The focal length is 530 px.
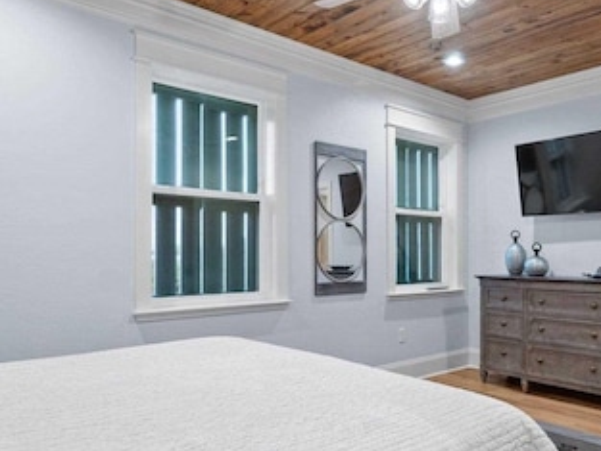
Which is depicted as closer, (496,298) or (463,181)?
(496,298)

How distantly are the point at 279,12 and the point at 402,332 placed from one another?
2.55m

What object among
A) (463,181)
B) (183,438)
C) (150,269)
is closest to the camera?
(183,438)

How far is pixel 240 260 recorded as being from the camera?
3624 millimetres

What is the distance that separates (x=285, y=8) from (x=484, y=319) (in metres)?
2.76

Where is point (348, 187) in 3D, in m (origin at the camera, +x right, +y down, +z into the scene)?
(0.38, -0.28, 4.01)

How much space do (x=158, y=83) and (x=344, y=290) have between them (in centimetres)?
185

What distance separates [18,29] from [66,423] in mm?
2175

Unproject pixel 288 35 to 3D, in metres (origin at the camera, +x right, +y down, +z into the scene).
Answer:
(-0.05, -1.24, 3.60)

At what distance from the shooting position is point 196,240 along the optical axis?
11.4 ft

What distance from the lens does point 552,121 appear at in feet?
14.0

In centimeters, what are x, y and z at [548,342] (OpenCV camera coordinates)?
(185, 87, 372)

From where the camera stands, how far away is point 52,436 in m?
1.23

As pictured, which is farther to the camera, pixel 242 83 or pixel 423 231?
pixel 423 231

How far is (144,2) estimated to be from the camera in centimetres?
312

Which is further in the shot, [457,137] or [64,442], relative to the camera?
[457,137]

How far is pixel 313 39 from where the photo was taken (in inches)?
143

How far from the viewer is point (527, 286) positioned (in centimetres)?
389

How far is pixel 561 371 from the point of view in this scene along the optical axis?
3.63m

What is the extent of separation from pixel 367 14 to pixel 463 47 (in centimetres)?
85

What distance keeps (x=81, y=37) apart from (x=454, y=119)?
3143 mm

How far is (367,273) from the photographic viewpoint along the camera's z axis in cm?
406

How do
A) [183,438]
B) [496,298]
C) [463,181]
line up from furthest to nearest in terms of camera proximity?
[463,181] > [496,298] > [183,438]
